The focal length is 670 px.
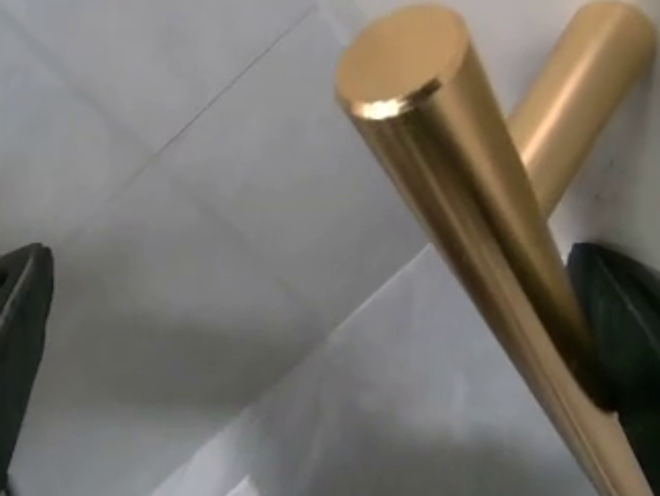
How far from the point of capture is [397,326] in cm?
87.4

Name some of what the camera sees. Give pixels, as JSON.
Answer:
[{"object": "handle", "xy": [492, 241]}]

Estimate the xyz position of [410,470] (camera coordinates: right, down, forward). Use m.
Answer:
(0.091, 0.257, 0.777)

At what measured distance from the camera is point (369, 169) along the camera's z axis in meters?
0.753

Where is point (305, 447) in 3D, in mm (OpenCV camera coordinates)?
(-34, 261, 865)

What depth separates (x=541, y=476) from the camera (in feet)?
2.314

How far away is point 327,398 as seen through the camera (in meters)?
0.881

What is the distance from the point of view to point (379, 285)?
86.9 cm

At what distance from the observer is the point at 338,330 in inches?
34.93

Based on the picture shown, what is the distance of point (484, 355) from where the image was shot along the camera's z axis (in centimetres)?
80.1

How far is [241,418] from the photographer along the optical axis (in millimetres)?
944
